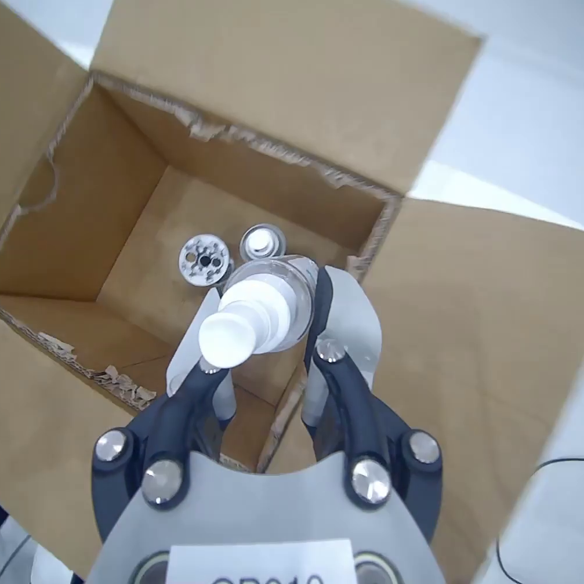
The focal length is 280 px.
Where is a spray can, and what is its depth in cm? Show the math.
Position in the image: (263, 240)
Opposite edges: (239, 245), (285, 237)
Apparent size = sqrt((285 - 239)^2 + (245 - 237)^2) = 47 px
Real size: about 4.4 cm
Depth = focal length * real size / apparent size = 280 * 4.4 / 47 = 26.2 cm
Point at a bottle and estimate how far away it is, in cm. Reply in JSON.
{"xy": [271, 302], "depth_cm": 9.6}
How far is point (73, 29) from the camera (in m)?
0.487
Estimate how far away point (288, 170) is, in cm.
23.5
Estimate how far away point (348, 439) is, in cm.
6.7
